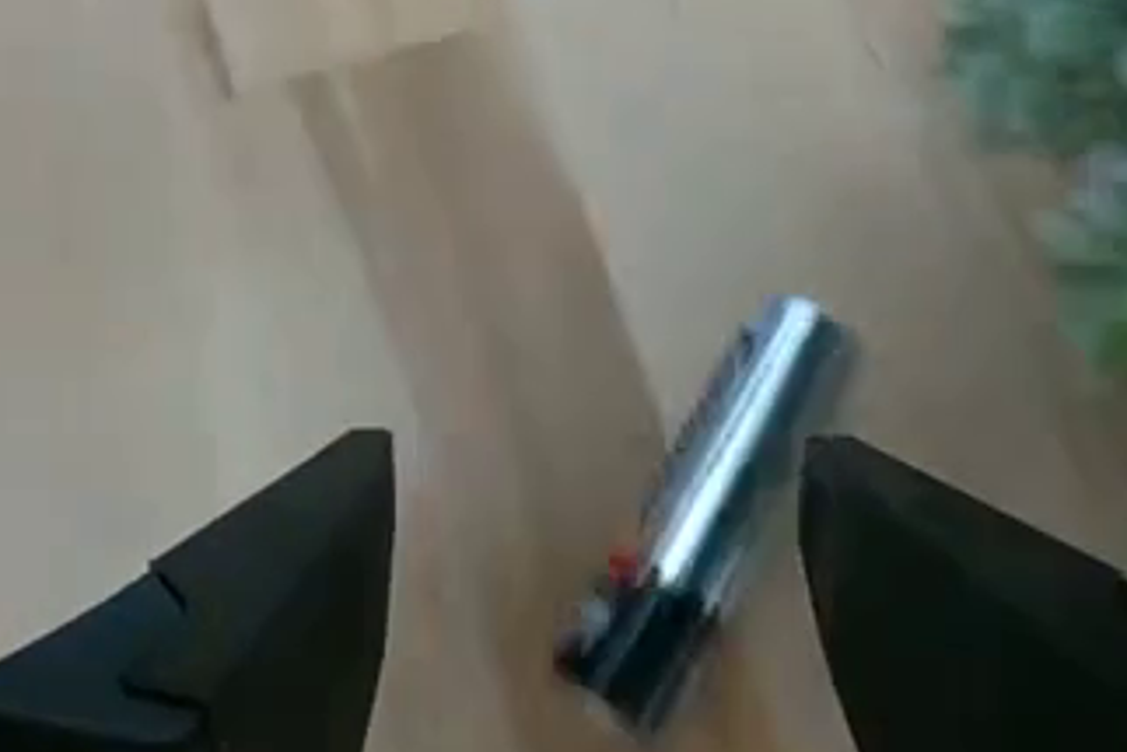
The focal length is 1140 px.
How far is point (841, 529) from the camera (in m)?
0.093
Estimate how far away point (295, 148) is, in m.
0.146
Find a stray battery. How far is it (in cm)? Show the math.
Position in the image: (656, 606)
Edges: (601, 702), (822, 308)
Apparent span = √((822 - 601)² + (702 - 308)²) = 452 px
Physical span ≈ 5.3 cm
Distance from the camera = focal length × physical span / apparent span = 1140 × 5.3 / 452 = 13.4 cm
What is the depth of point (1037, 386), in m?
0.141
